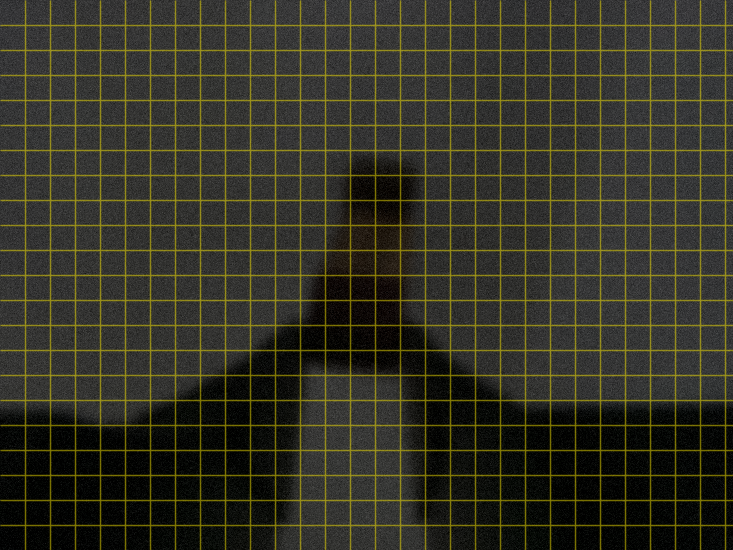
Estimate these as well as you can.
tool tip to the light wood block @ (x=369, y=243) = 3.9 cm
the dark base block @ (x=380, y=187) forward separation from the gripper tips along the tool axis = 7.1 cm
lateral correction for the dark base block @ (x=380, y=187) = right by 1.1 cm
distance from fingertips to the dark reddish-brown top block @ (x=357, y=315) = 0.7 cm
